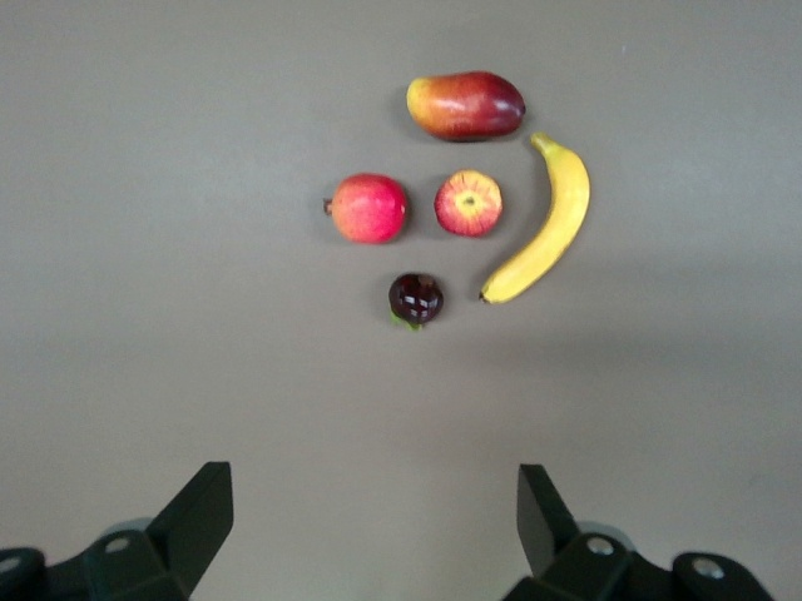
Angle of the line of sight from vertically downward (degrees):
11°
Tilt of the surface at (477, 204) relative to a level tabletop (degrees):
4°
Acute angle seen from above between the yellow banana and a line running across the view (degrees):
74°
